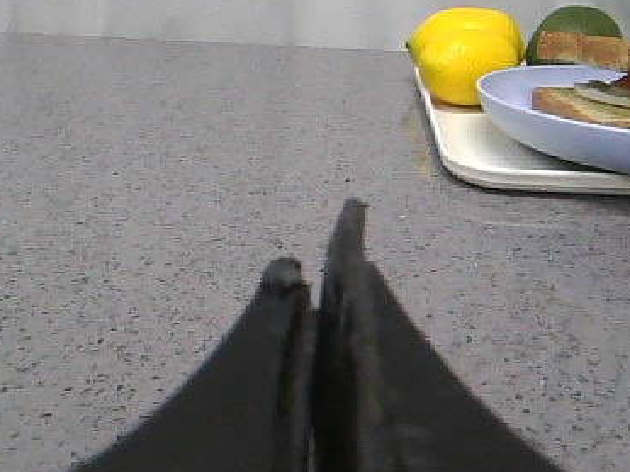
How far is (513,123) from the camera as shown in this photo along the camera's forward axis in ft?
1.52

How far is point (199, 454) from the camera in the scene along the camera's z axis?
2.70 inches

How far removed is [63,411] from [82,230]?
0.14m

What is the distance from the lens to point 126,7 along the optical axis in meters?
0.76

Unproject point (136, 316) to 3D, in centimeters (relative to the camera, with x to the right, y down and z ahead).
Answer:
(-6.8, 3.0, 32.6)

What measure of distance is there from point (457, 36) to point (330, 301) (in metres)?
0.50

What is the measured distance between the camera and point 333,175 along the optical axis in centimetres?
46.9

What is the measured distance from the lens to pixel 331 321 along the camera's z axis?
0.348ft

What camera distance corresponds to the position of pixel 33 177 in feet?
1.48

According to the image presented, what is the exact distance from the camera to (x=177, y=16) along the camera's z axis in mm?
767

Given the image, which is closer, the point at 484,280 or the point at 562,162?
the point at 484,280

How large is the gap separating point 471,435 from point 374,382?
0.01 m

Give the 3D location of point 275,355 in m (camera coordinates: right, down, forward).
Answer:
(-0.004, 0.012, 0.088)

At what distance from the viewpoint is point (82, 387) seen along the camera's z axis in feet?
0.94

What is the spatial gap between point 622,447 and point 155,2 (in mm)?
618

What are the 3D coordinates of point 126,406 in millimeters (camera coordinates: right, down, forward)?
(-60, 54, 277)

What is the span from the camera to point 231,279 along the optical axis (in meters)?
0.35

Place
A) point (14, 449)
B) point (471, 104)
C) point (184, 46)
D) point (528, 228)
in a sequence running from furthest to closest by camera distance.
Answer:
point (184, 46) > point (471, 104) > point (528, 228) > point (14, 449)

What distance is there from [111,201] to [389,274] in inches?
6.04

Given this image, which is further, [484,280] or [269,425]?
[484,280]

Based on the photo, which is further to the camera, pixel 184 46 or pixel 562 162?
pixel 184 46

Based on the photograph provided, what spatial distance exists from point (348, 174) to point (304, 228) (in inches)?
3.11

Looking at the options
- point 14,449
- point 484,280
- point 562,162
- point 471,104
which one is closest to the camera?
point 14,449
